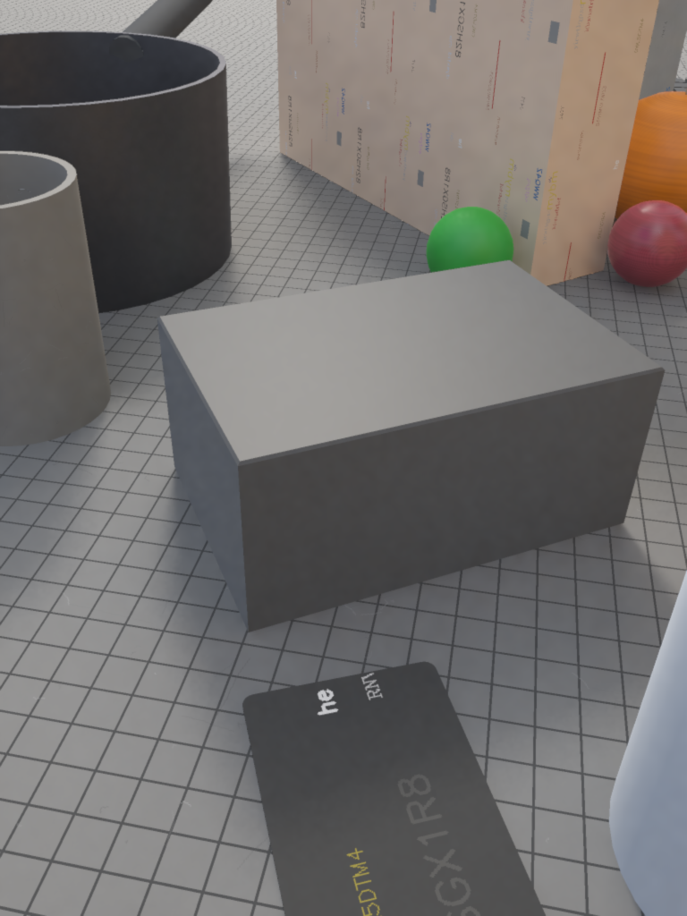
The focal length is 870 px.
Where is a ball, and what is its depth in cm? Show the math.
Position in the image: (649, 243)
Edge pixels: (647, 201), (647, 286)
Size in the image = 286 - 201 = 85 px
Physical size ≈ 4.1 cm
Distance from the camera = focal length × physical size / size in the image = 870 × 4.1 / 85 = 42.0 cm
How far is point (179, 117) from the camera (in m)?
0.39
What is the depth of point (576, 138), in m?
0.41
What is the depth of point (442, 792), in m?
0.21
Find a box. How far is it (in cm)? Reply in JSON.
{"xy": [398, 432], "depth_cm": 23.0}
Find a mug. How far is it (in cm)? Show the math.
Position in the image: (46, 305)
Edge pixels: (55, 157), (55, 438)
Size in the image = 438 - 157 = 281 px
Physical size ≈ 10.3 cm
Distance from the camera = focal length × physical size / size in the image = 870 × 10.3 / 281 = 31.9 cm
